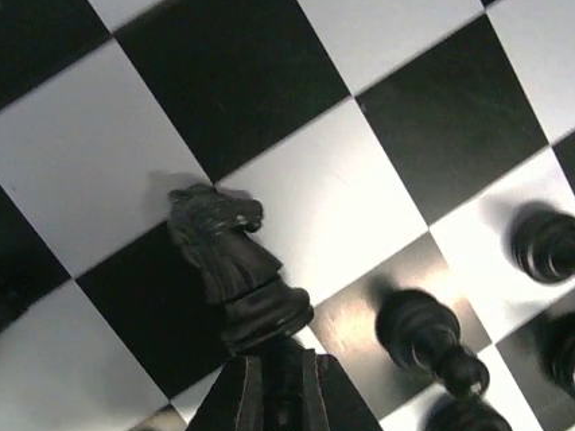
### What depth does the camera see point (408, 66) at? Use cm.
It's about 10.1 centimeters away.

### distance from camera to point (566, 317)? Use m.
0.120 meters or so.

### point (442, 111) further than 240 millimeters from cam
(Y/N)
N

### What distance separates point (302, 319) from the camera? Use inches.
Somewhere near 3.9 inches.

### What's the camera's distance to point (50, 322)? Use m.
Its depth is about 0.099 meters.

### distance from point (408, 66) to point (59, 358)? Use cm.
Roughly 8.7 centimeters in a straight line.

